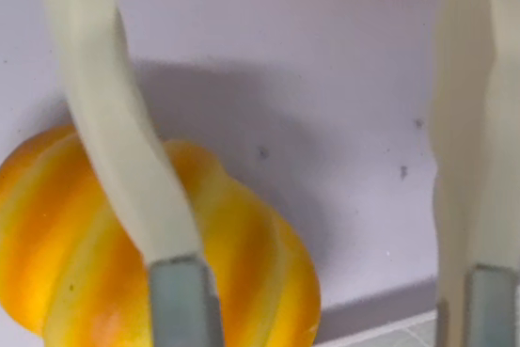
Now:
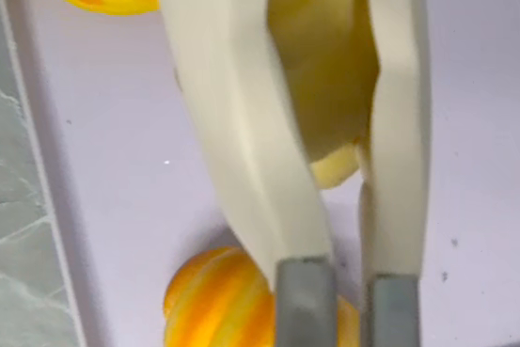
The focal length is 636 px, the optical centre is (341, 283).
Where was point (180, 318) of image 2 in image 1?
[9, 234]
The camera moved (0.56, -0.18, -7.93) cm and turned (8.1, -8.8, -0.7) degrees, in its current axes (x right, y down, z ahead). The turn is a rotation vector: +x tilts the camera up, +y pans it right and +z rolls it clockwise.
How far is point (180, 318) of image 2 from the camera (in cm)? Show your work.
Same point in image 1: (9, 234)
Lens distortion: small
Corrected for the turn = (9, 234) rotated by (-8.1, 8.8, 0.7) degrees = (125, 321)
Shift in x = 125 - 180 = -55 px
Pixels from centre = 125 - 341 = -216 px
Depth = (focal length * move right - pixels from centre * move ahead) / shift = (636 * 0.56 - (-216) * (-7.93)) / (-55) = (356.16 - 1712.88) / (-55) = -1356.72 / (-55) = 24.7 cm
